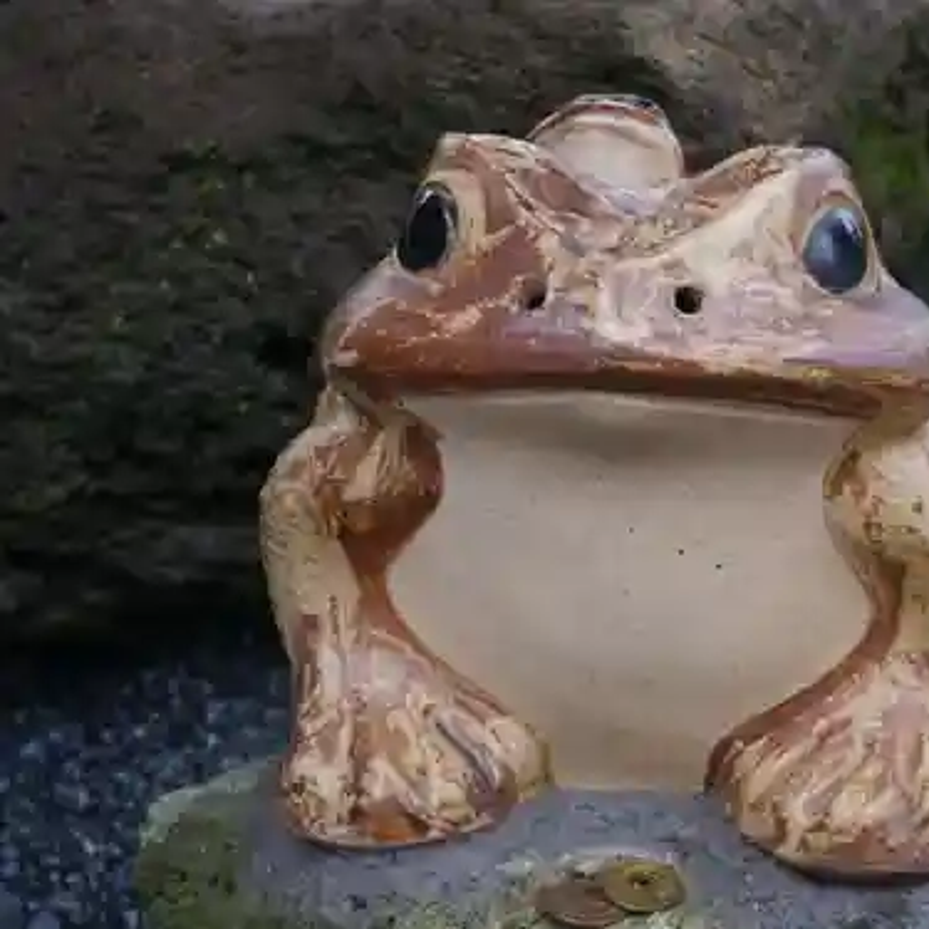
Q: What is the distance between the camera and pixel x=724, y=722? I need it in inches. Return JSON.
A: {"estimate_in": 37.4}
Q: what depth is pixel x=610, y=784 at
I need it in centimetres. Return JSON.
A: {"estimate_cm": 96.6}
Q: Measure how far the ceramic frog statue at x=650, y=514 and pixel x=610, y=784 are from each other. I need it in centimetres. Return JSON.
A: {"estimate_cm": 8.8}
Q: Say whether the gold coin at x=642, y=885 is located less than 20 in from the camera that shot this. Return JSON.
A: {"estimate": false}
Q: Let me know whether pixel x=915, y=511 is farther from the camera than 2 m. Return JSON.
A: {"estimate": false}
